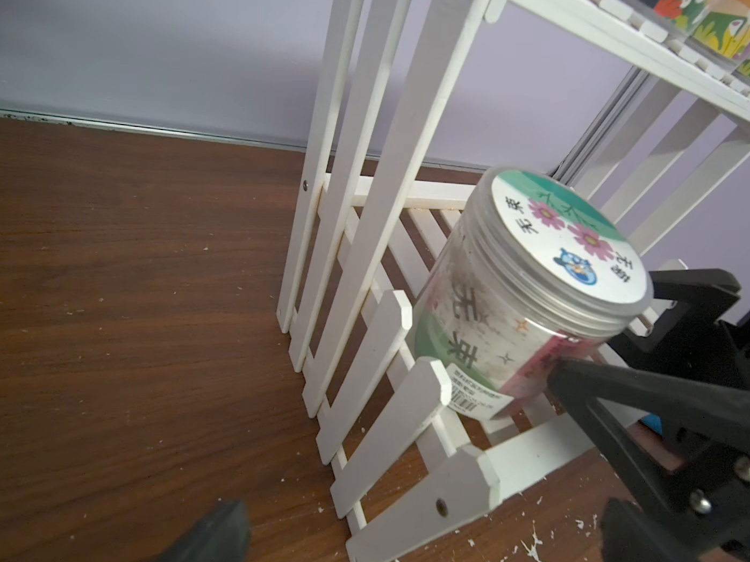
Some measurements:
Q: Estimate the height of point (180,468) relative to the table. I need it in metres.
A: ~0.000 m
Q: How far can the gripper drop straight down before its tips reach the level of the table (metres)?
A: ~0.183 m
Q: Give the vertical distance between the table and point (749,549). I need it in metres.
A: ~0.186 m
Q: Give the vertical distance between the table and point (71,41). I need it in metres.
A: ~0.049 m
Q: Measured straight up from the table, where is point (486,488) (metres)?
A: ~0.169 m
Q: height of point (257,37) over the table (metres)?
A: ~0.093 m
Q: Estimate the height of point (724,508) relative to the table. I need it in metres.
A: ~0.194 m
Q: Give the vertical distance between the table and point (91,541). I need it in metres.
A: ~0.000 m
